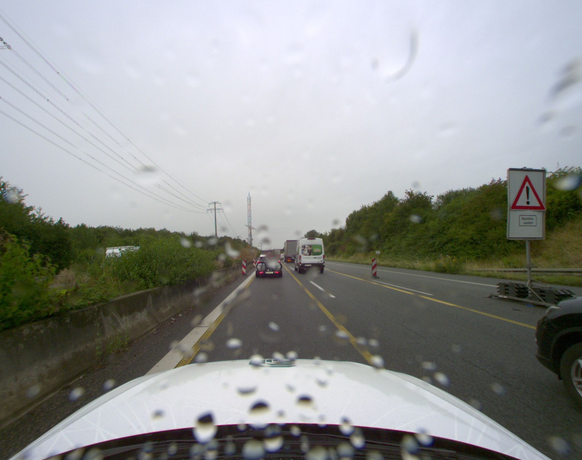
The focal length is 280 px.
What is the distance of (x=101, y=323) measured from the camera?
12.5 ft

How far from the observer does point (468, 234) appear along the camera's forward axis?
997 inches

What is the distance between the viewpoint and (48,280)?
9.43 feet

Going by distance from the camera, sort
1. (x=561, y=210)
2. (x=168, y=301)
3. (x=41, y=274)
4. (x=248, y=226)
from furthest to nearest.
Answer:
(x=248, y=226) > (x=561, y=210) > (x=168, y=301) > (x=41, y=274)

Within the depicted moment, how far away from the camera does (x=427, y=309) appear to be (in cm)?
755

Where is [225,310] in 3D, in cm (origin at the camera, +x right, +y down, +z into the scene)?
(-181, 218, 743)

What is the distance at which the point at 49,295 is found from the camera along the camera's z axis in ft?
10.2

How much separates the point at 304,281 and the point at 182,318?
9818 millimetres

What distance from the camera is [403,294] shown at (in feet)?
33.6

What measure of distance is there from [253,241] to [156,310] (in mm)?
43052

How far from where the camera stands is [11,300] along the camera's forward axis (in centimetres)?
250

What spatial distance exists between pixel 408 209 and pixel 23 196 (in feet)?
148

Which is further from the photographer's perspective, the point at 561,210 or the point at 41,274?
the point at 561,210

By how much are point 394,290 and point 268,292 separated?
5.01 m

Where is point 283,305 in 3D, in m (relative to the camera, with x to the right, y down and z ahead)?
(-0.25, 2.22, 8.17)

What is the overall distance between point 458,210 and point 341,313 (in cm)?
2946

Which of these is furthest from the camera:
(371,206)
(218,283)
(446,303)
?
(371,206)

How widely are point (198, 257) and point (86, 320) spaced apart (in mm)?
5729

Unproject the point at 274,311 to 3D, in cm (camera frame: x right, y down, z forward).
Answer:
(-47, 218, 748)

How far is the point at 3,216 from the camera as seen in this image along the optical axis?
21.7m

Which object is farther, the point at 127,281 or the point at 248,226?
the point at 248,226

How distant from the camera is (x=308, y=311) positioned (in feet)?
24.1

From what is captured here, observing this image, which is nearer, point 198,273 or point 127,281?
point 127,281
